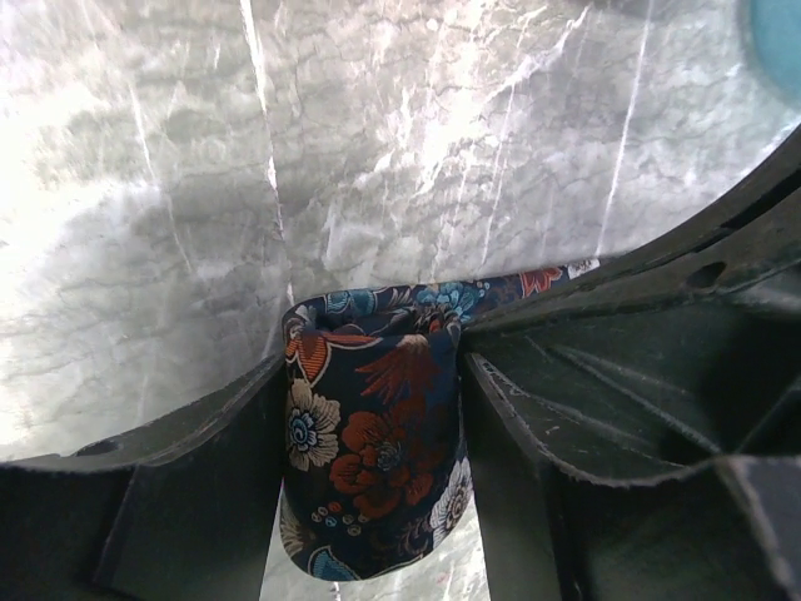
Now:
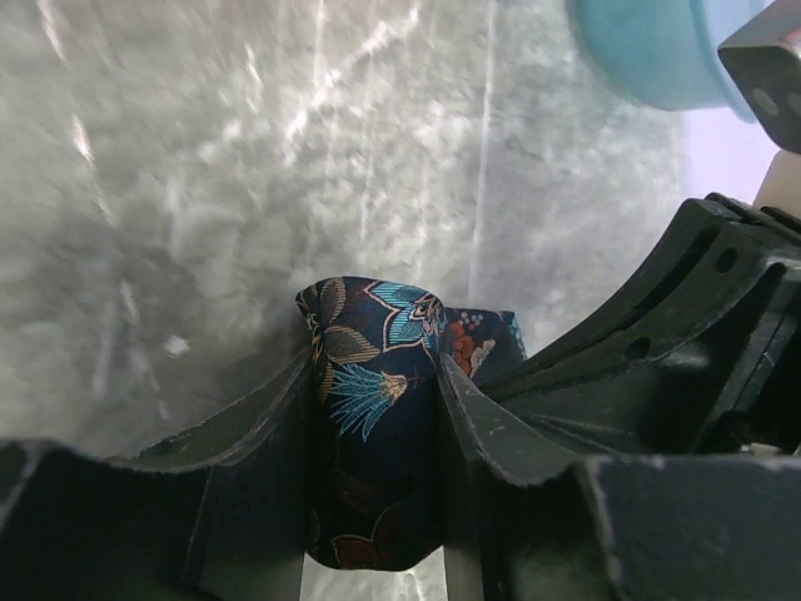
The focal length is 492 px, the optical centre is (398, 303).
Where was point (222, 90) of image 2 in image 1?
[378, 130]
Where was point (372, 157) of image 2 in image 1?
[501, 183]
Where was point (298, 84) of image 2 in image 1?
[443, 120]
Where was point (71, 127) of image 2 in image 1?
[267, 165]
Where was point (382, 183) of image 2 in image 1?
[507, 207]
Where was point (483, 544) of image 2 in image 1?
on the gripper
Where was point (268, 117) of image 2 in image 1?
[414, 150]
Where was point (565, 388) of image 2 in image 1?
moved
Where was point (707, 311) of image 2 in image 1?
moved
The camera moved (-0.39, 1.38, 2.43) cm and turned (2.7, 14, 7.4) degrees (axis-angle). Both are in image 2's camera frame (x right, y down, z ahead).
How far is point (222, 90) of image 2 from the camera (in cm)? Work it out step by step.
Same point in image 1: (378, 130)
Lens distortion: small
Without the rotation = (378, 130) rotated by (-2.7, -14, -7.4) degrees = (234, 160)
Shift in y = 160 − 90 = 70 px
Pixels from centre = 160 − 303 = -143 px
Depth = (focal length × move down − pixels from centre × move ahead) ÷ shift = (492 × 1.38 − (-143) × 2.43) ÷ 70 = (678.96 − (-347.49)) ÷ 70 = 1026.45 ÷ 70 = 14.7 cm
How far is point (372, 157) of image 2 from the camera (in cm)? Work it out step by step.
Same point in image 1: (501, 183)
Lens distortion: small
Without the rotation = (501, 183) rotated by (-2.7, -14, -7.4) degrees = (365, 205)
Shift in y = 205 − 157 = 48 px
Pixels from centre = 205 − 303 = -98 px
Depth = (focal length × move down − pixels from centre × move ahead) ÷ shift = (492 × 1.38 − (-98) × 2.43) ÷ 48 = (678.96 − (-238.14)) ÷ 48 = 917.1 ÷ 48 = 19.1 cm
